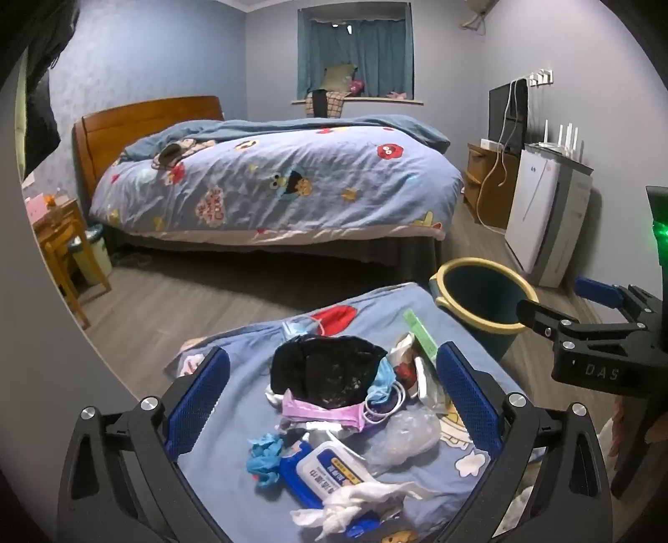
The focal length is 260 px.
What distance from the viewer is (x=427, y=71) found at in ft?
7.094

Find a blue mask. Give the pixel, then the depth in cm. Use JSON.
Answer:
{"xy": [382, 382], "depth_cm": 32.7}

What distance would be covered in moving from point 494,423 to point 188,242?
3.975ft

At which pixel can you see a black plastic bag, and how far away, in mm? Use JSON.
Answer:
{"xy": [330, 372], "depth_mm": 325}

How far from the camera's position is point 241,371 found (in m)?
0.374

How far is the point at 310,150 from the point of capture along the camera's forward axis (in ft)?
2.415

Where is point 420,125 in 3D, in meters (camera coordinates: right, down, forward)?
(0.313, -0.547, 0.783)

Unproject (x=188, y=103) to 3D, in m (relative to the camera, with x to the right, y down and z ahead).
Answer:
(-1.458, -1.732, 1.840)

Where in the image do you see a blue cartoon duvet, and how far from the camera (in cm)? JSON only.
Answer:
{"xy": [284, 184], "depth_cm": 76.7}

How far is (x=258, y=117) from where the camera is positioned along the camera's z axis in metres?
3.001

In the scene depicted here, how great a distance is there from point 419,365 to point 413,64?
329.7 cm

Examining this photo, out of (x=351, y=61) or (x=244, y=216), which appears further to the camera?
(x=351, y=61)

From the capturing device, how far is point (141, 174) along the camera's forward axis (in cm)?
98.4

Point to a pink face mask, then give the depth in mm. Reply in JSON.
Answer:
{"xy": [322, 416], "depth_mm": 278}

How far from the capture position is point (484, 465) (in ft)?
0.741

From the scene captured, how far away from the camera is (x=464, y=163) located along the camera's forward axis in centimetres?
269.5

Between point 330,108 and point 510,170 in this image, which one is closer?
point 510,170

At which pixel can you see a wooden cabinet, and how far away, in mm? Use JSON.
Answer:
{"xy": [487, 184], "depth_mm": 1313}

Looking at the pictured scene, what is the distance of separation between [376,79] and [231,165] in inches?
128.68

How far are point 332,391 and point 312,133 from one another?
84.0cm

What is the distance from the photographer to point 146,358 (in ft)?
2.130

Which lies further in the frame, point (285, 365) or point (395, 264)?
point (395, 264)
